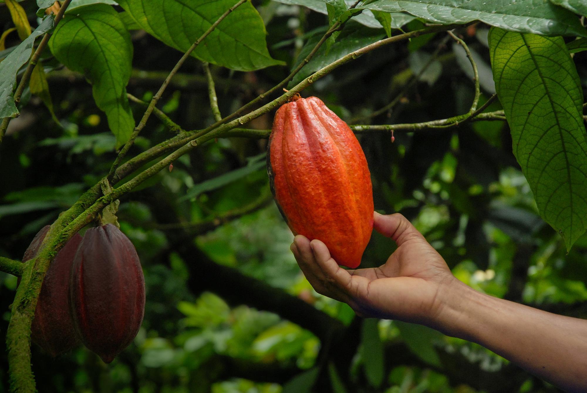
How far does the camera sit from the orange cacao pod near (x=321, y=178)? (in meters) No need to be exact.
0.68 meters.

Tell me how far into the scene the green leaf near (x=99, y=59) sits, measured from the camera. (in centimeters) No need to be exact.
Looks like 82 centimeters.

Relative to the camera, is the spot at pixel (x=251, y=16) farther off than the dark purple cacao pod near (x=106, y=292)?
Yep

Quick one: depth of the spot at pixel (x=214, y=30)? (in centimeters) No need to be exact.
About 81 centimeters from the camera.

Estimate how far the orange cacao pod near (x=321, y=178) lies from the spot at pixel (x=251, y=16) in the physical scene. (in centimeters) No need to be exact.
The distance is about 24 centimeters.

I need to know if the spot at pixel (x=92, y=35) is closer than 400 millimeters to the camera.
Nope

